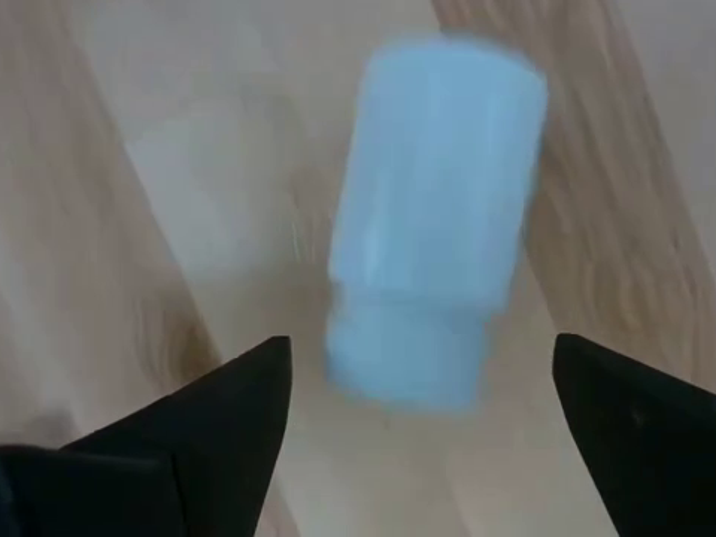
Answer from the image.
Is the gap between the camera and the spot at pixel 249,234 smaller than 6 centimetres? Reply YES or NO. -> NO
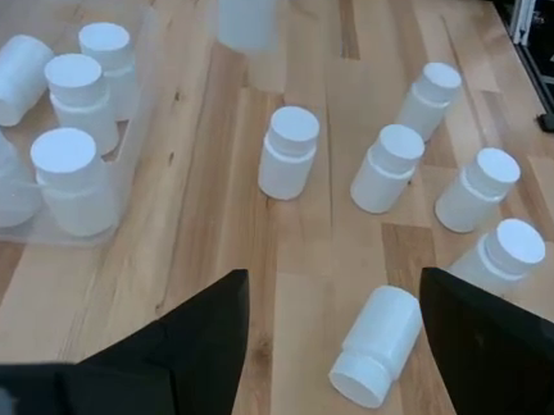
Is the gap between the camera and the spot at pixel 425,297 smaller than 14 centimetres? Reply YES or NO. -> YES
